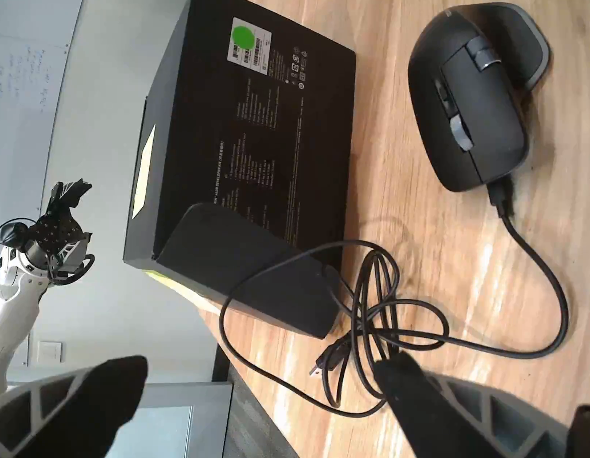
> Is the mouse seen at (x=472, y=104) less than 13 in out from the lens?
Yes.
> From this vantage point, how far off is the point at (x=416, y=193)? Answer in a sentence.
The point at (x=416, y=193) appears at a camera distance of 9.7 in.
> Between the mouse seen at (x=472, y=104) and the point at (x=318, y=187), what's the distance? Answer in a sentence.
Going straight from the mouse seen at (x=472, y=104) to the point at (x=318, y=187) covers 5.4 in.
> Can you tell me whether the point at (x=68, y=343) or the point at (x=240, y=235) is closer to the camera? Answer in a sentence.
For the point at (x=68, y=343) versus the point at (x=240, y=235), closer to the camera is the point at (x=240, y=235).
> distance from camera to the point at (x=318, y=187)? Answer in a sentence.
From the viewpoint of this photo, the point at (x=318, y=187) is 11.6 in away.
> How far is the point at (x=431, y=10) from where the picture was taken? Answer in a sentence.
In camera coordinates, the point at (x=431, y=10) has a depth of 10.2 in.
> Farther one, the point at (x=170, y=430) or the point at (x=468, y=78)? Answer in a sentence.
Of the point at (x=170, y=430) and the point at (x=468, y=78), the more distant from the viewpoint is the point at (x=170, y=430).
